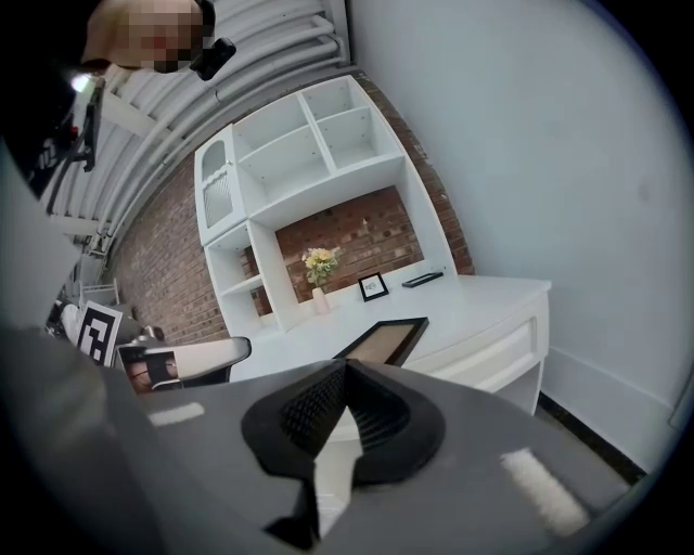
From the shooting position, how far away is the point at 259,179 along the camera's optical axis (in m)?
0.76

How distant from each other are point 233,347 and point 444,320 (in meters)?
0.33

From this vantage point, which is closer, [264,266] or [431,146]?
[264,266]

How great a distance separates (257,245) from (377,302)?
53.5cm

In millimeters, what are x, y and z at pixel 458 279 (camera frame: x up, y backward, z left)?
(-3, -489, -365)

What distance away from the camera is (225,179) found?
0.59 metres

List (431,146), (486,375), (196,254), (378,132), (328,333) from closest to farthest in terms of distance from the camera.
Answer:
(486,375), (328,333), (378,132), (431,146), (196,254)

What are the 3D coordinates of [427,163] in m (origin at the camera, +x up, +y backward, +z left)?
(0.695, -0.815, -0.477)

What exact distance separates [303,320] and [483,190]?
3.332ft

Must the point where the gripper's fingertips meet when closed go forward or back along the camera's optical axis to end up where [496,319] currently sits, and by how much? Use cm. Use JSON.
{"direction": "forward", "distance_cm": 9.6}

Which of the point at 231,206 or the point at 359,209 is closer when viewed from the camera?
the point at 231,206

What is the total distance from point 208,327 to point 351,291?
3.675 ft

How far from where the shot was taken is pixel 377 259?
868 mm

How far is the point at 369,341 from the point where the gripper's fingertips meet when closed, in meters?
0.18

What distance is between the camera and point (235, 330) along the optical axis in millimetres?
654

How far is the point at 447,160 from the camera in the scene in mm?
677

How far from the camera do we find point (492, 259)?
65.0 centimetres

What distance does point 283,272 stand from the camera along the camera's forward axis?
776 millimetres

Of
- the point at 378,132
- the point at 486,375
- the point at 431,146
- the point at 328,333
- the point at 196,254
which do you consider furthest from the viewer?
the point at 196,254

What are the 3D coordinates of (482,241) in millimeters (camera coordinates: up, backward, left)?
(188, -688, -676)

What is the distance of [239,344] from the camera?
0.487 feet

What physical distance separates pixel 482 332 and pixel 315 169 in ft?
3.19

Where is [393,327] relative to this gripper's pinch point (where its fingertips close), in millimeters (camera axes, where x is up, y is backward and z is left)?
(-40, -188, -90)

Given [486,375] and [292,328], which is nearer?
[486,375]

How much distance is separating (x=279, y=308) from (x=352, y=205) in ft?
2.13

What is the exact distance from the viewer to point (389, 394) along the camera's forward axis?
72mm

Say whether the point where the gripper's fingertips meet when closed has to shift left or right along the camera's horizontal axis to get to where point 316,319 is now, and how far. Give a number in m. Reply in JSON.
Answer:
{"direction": "left", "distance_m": 0.132}
